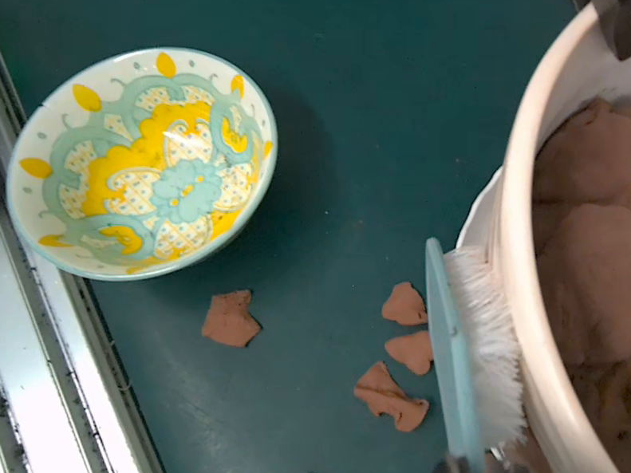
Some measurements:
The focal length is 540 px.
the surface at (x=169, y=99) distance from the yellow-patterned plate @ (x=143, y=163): 0.040 m
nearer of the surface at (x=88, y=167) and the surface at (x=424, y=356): The surface at (x=424, y=356)
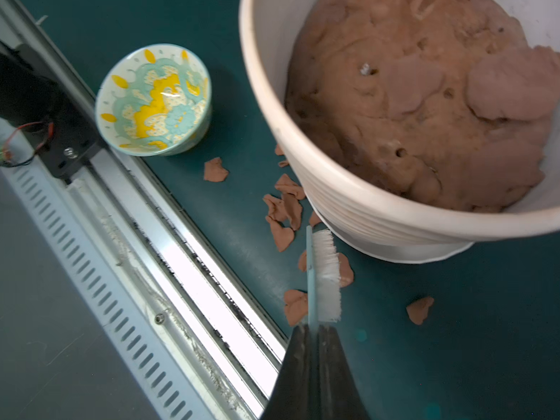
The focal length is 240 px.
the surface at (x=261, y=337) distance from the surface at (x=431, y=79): 0.260 m
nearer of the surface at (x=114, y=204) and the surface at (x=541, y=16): The surface at (x=541, y=16)
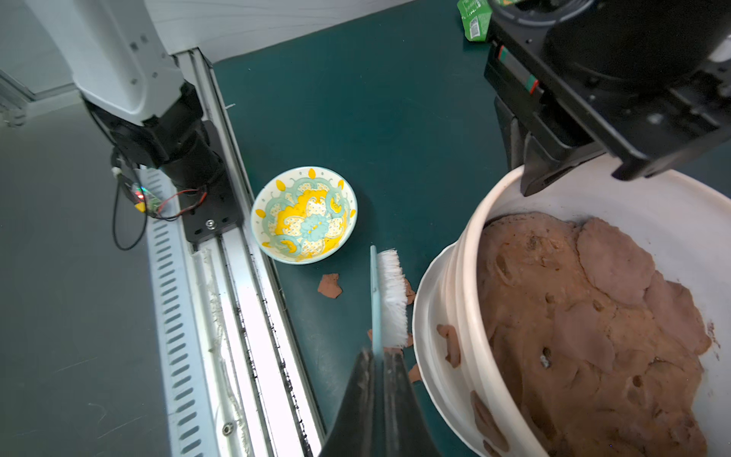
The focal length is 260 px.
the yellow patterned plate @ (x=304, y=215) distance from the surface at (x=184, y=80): 0.188 m
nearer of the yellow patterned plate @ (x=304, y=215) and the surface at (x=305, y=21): The yellow patterned plate @ (x=304, y=215)
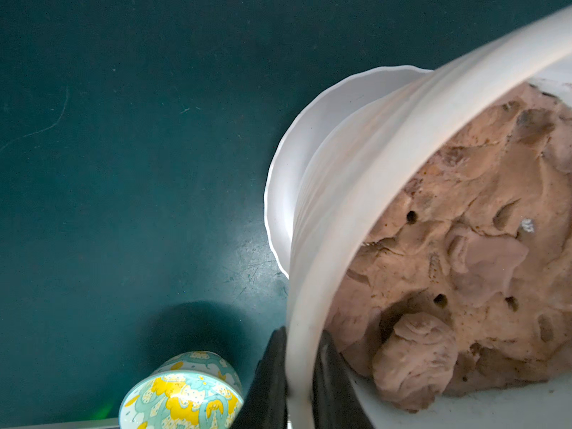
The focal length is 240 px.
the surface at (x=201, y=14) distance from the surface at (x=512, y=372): 0.319 m
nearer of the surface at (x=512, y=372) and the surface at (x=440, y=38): The surface at (x=512, y=372)
